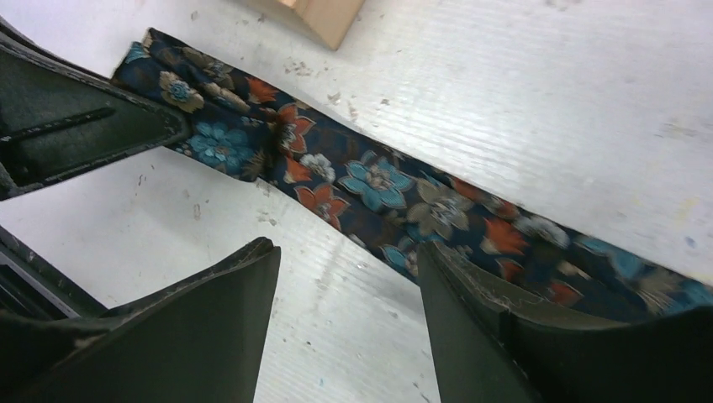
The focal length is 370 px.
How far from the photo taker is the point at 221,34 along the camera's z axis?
259 mm

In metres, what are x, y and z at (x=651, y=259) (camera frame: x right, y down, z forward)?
(0.136, 0.027, 0.165)

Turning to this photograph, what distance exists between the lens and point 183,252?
26.5cm

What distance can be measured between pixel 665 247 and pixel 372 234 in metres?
0.14

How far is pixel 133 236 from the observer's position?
0.934ft

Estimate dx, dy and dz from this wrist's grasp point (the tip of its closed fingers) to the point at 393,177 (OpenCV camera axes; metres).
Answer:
(0.025, -0.031, 0.051)

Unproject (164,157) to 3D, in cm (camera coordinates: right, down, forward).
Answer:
(-14.3, -3.3, 27.5)

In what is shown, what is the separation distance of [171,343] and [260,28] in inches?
9.22

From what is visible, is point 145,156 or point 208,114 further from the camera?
point 145,156

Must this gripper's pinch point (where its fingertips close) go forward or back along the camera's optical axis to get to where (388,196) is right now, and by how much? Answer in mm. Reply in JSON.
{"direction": "forward", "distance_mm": 51}

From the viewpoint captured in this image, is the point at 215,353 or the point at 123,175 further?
the point at 123,175

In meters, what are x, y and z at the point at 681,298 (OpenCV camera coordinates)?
(0.141, 0.042, 0.156)

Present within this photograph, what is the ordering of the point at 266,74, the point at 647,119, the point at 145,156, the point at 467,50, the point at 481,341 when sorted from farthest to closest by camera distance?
1. the point at 145,156
2. the point at 266,74
3. the point at 467,50
4. the point at 647,119
5. the point at 481,341

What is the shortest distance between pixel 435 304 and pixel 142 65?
179 mm

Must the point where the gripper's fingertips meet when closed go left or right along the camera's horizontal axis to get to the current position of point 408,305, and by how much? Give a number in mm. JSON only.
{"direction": "right", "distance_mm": 34}

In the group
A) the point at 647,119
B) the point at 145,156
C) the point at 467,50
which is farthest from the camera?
the point at 145,156

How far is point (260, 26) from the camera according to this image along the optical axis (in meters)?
0.25

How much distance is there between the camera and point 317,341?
22.5 cm

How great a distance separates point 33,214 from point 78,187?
68 millimetres

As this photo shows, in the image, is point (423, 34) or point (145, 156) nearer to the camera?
point (423, 34)

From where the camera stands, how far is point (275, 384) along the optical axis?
234 mm

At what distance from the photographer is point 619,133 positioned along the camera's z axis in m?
0.17

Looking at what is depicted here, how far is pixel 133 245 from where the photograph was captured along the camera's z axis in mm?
284

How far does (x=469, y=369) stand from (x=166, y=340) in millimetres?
67

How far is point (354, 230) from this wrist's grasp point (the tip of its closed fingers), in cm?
6.0

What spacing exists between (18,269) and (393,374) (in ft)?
1.22

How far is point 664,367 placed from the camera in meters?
0.04
